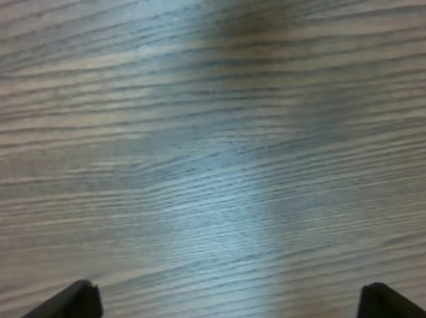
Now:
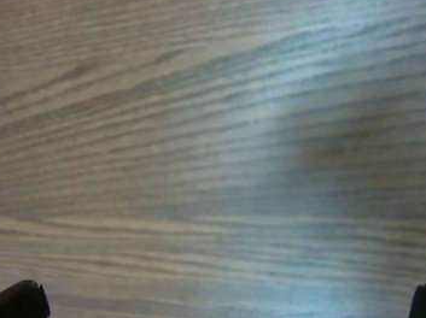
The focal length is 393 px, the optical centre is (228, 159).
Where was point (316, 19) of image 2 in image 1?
out of view
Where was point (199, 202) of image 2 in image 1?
[18, 52]
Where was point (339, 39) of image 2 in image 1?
out of view
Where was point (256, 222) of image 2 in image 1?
[92, 65]
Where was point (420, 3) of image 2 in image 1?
out of view
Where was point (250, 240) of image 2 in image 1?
[91, 88]
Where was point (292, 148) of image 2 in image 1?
out of view
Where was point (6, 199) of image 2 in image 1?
out of view
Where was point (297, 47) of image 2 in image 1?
out of view
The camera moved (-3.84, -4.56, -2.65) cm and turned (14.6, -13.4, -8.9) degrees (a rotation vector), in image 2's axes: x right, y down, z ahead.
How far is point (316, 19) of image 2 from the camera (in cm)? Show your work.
In image 1: out of view, so can't triangulate
Depth ≈ 23.7 cm
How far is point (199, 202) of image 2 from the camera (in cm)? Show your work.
In image 1: (18, 52)
Lens distortion: small
Without the rotation = (18, 52) rotated by (-14.6, 13.4, 8.9) degrees = (140, 139)
Shift in y = 139 − 202 = -63 px
Pixels from centre = 139 − 159 = -20 px
Depth = (focal length × move down − pixels from centre × move ahead) / shift = (393 × (-4.56) − (-20) × (-2.65)) / (-63) = (-1792.08 − 53) / (-63) = -1845.08 / (-63) = 29.3 cm
